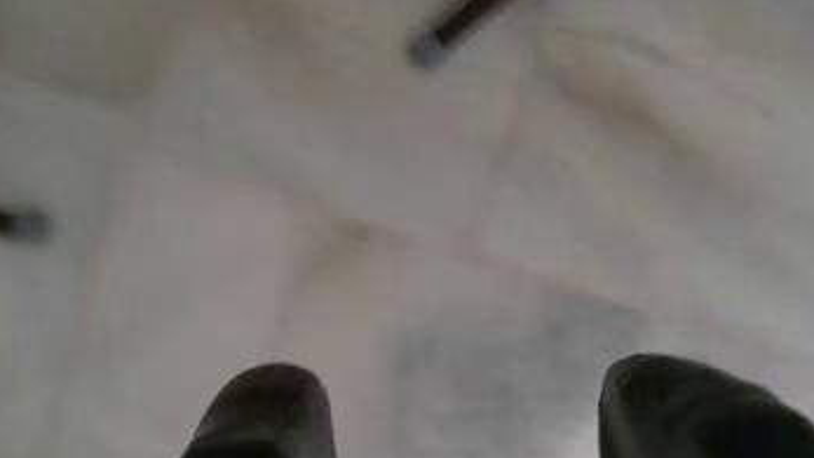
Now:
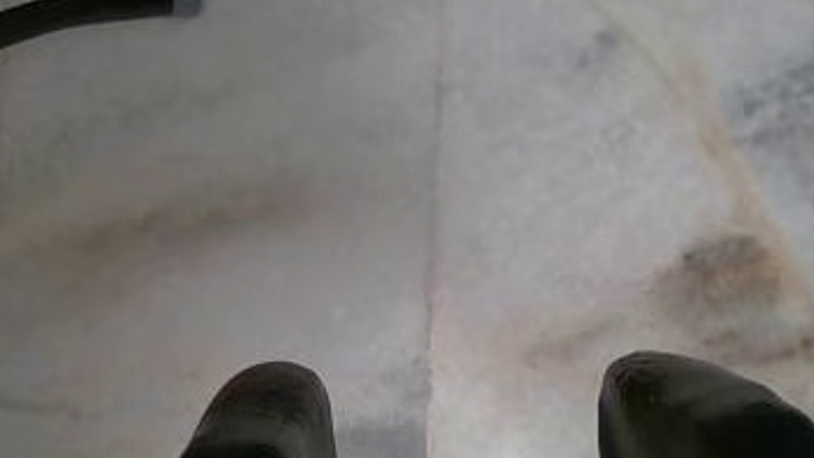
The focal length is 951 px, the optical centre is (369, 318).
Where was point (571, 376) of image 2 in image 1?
out of view
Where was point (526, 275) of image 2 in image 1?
out of view
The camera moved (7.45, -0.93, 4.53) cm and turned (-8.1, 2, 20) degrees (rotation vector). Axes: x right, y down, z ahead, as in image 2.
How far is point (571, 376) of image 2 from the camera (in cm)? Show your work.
In image 1: out of view, so can't triangulate
Depth ~ 66.3 cm
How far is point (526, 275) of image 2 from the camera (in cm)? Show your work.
In image 1: out of view, so can't triangulate
Depth ~ 67.3 cm
